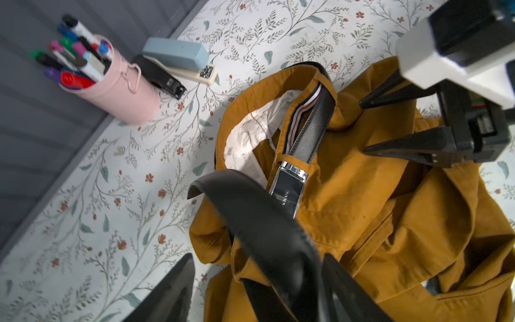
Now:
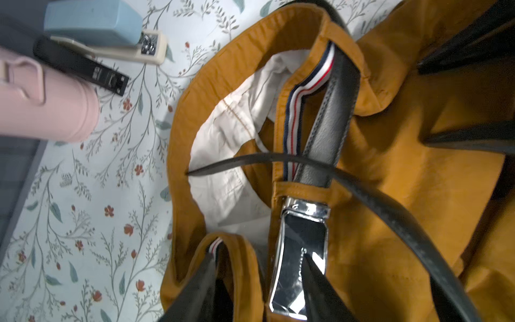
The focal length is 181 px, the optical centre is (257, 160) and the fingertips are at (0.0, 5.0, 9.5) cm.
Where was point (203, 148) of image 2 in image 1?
[233, 141]
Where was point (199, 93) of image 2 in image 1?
[238, 106]
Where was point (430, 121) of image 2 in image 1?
[367, 138]
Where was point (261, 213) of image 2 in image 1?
[263, 181]
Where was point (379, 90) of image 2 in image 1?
[345, 115]
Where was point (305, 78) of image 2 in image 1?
[304, 99]
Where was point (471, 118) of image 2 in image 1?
[388, 138]
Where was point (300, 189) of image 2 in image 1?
[291, 159]
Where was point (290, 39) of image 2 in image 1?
[298, 83]
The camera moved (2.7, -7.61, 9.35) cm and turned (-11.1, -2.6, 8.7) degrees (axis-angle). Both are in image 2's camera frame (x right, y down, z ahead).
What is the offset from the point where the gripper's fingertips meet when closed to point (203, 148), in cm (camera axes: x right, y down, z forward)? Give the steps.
In image 1: (233, 141)
Lens distortion: small
Without the rotation = (233, 141) rotated by (11.1, 2.6, -8.7) degrees = (235, 108)
Shift in y = 108 - 148 = -40 px
Pixels from centre = 108 - 160 = -52 px
Depth = (focal length * move down - pixels from centre * move ahead) / shift = (181 * (-7.61) - (-52) * 9.35) / (-40) = (-1377.41 - (-486.2)) / (-40) = -891.21 / (-40) = 22.3 cm
Right of the camera = (x - centre x) * depth / focal length = (203 - 257) * 22.3 / 181 = -6.7 cm
Down from the camera = (y - centre y) * depth / focal length = (148 - 160) * 22.3 / 181 = -1.5 cm
From the fingertips = (right, down, depth) - fingertips = (-6.7, -1.5, 22.3) - (0.0, 5.0, 9.5) = (-6.7, -6.5, 12.8) cm
Would the fingertips close on that exact spot? no
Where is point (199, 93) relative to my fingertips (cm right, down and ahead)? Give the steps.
In image 1: (238, 106)
Lens distortion: small
Without the rotation = (238, 106) rotated by (11.1, 2.6, -8.7) degrees = (234, 69)
Shift in x = 234 - 199 = 35 px
Pixels from centre = 234 - 257 = -23 px
Depth = (focal length * move right - pixels from centre * move ahead) / shift = (181 * 2.7 - (-23) * 9.35) / 35 = (488.7 - (-215.05)) / 35 = 703.75 / 35 = 20.1 cm
Right of the camera: about -6.5 cm
Down from the camera: about -7.0 cm
From the fingertips = (right, down, depth) - fingertips = (-6.5, -7.0, 20.1) - (0.0, 5.0, 9.5) = (-6.5, -12.0, 10.6) cm
Would the fingertips close on that exact spot? no
